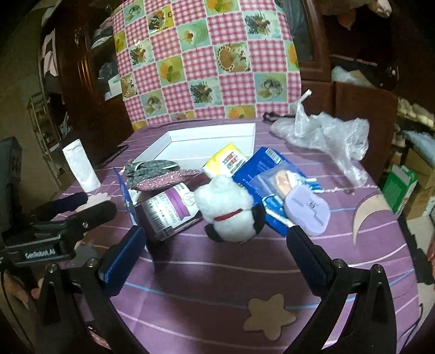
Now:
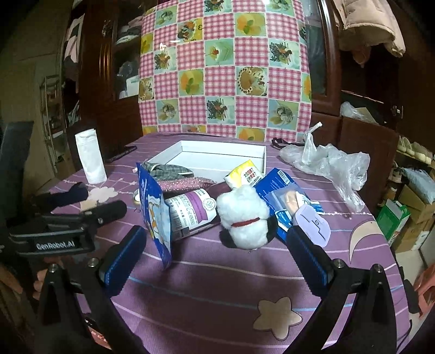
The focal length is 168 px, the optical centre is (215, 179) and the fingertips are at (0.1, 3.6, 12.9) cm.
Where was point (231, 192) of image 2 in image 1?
[208, 184]
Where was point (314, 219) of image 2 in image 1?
[309, 202]
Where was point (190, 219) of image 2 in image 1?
[171, 217]
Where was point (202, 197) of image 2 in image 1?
[181, 192]
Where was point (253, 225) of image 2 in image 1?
[236, 217]
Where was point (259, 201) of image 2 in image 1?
[238, 191]
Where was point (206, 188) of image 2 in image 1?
[186, 181]
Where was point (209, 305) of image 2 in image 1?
[197, 306]
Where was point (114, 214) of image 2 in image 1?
[100, 218]
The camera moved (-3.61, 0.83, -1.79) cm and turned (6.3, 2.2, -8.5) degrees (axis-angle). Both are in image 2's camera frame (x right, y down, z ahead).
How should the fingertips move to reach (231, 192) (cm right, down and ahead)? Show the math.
Match in image 1: (208, 184)
Lens distortion: small
With the camera's turn undone = (208, 184) rotated by (-6.3, -2.2, 8.5) degrees = (199, 201)
Parallax in x = 199 - 231 = -32 px
Pixels from centre = 199 - 215 = -16 px
Depth = (focal length × move right - pixels from centre × move ahead) / parallax = (168 × (-3.61) - (-16) × (-1.79)) / (-32) = (-606.48 - 28.64) / (-32) = -635.12 / (-32) = 19.8 cm
Right of the camera = (x - centre x) × depth / focal length = (231 - 215) × 19.8 / 168 = 1.9 cm
Down from the camera = (y - centre y) × depth / focal length = (192 - 179) × 19.8 / 168 = 1.5 cm
From the fingertips = (right, down, depth) - fingertips = (1.9, 1.5, 19.8) - (0.1, 3.6, 12.9) = (1.8, -2.1, 6.9) cm
Would the fingertips close on that exact spot? no
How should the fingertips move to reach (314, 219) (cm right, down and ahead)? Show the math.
Match in image 1: (309, 202)
Lens distortion: too large to triangulate
Depth ≈ 19.5 cm
Right of the camera ≈ 13.5 cm
Down from the camera ≈ 5.5 cm
From the fingertips = (right, down, depth) - fingertips = (13.5, 5.5, 19.5) - (0.1, 3.6, 12.9) = (13.4, 1.9, 6.6) cm
Would the fingertips close on that exact spot? no
